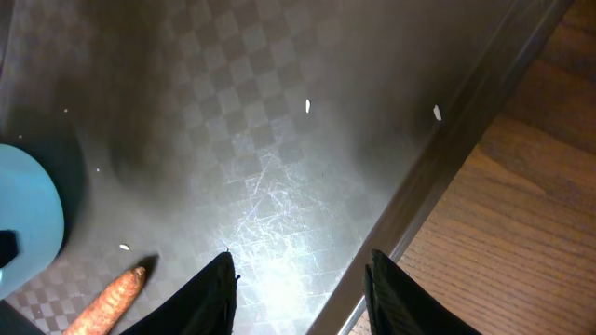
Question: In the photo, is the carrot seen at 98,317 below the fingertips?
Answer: yes

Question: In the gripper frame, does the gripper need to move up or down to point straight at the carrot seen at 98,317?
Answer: down

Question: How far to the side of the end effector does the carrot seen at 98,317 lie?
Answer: left 5.2 in

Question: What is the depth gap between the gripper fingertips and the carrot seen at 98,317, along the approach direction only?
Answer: 2.6 in

